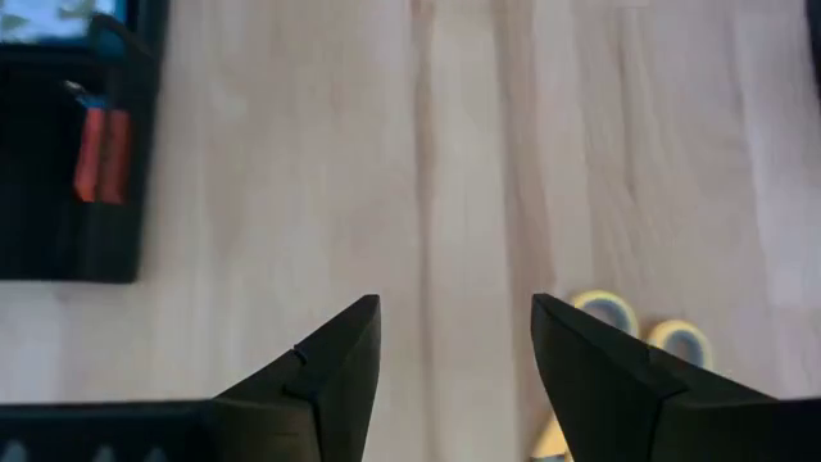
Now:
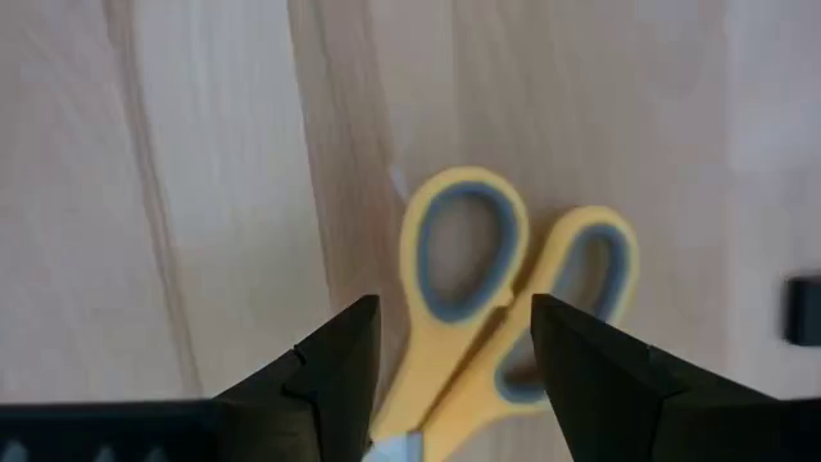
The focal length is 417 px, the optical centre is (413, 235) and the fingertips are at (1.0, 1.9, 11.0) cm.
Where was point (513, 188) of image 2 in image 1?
[625, 302]
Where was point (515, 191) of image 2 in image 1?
[626, 304]
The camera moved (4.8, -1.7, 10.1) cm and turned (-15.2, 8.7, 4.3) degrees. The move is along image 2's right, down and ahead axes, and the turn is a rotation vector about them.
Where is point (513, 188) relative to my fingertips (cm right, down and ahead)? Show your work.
In image 1: (625, 302)
Lens distortion: small, but the shift is too small to rely on once the turn is undone
Depth ≈ 13.3 cm
Right of the camera = (x - centre x) × depth / focal length = (513 - 413) × 13.3 / 417 = 3.2 cm
Down from the camera = (y - centre y) × depth / focal length = (188 - 235) × 13.3 / 417 = -1.5 cm
Offset = (right, down, depth) - fingertips = (3.2, -1.5, 13.3) - (1.0, 1.9, 11.0) = (2.2, -3.4, 2.3) cm
Between the fingers? no
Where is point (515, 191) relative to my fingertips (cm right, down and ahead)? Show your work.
In image 1: (626, 304)
Lens distortion: small, but the shift is too small to rely on once the turn is undone
Depth ≈ 13.2 cm
Right of the camera = (x - centre x) × depth / focal length = (515 - 413) × 13.2 / 417 = 3.2 cm
Down from the camera = (y - centre y) × depth / focal length = (191 - 235) × 13.2 / 417 = -1.4 cm
Offset = (right, down, depth) - fingertips = (3.2, -1.4, 13.2) - (1.0, 1.9, 11.0) = (2.2, -3.3, 2.2) cm
Between the fingers? no
